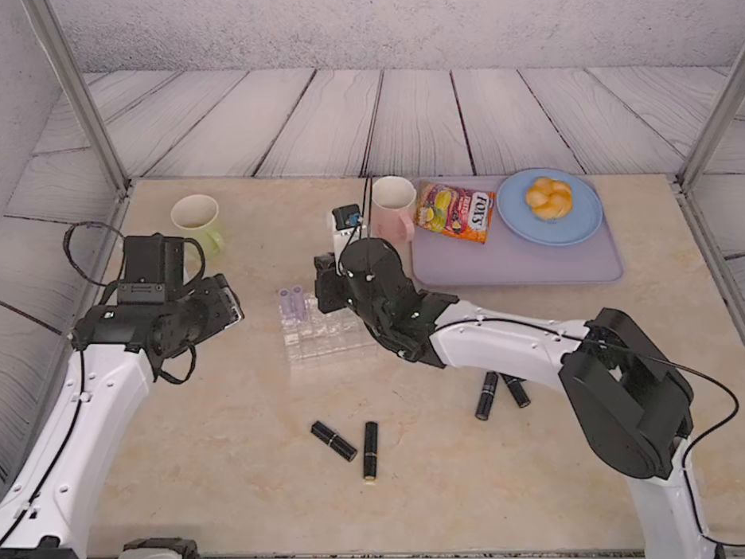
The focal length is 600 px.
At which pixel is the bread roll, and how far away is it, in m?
(549, 199), 1.151 m
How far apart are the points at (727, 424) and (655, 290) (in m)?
0.590
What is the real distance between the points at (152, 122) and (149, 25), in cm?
21.5
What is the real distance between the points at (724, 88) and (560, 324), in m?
0.772
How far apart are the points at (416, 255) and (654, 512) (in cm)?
59.4
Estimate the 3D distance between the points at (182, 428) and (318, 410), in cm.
20.5
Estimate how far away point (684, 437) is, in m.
0.559
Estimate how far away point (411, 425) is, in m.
0.906
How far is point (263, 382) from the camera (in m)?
0.951
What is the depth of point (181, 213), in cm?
106.1
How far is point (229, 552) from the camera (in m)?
0.803
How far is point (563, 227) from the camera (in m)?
1.133
